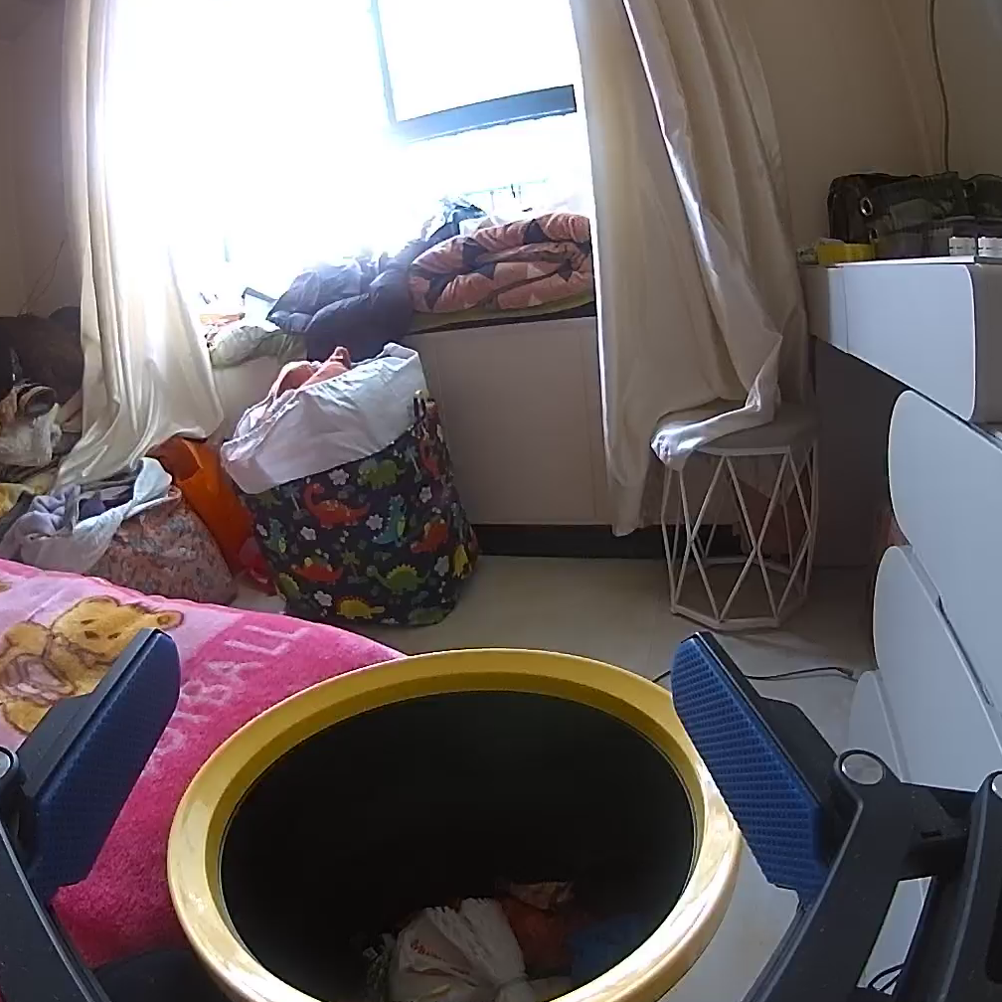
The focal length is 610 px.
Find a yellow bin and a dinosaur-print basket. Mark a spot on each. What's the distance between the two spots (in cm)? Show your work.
Yellow bin: pixel (400, 787), depth ≈ 36.4 cm
Dinosaur-print basket: pixel (372, 536), depth ≈ 133.0 cm
Gap across the image ≈ 11.9 cm
Depth gap = 133.0 − 36.4 = 96.6 cm
Distance = √(gap across the image² + depth gap²) = √(11.9² + 96.6²) = 97.3 cm
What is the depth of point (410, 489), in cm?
135.3
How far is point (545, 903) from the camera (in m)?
0.344
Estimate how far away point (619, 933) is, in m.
0.288
